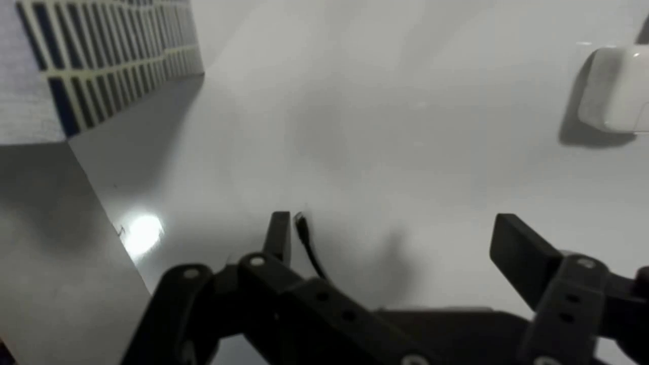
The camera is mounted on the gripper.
Q1. How far does the camera sit from the spot at <395, 177> (mm)? Digits only.
A1. 251

Q2. Compare the depth of the spot at <411, 251> and the spot at <510, 324>. Which is farther?
A2. spot at <411, 251>

Q3. depth of the spot at <608, 76>
Report lengths in mm. Digits only.
A3. 195

Q4. Tell me the distance from the camera to the spot at <577, 234>. Report lengths in mm. Digits only.
A4. 263

Q5. Compute the depth difference, the spot at <381, 219> minus the spot at <533, 86>. Report lengths in mm. Digits only.
A5. 38

Q6. how far is it the spot at <411, 251> to the spot at <510, 324>
Report lengths in mm. Digits only.
A6. 183

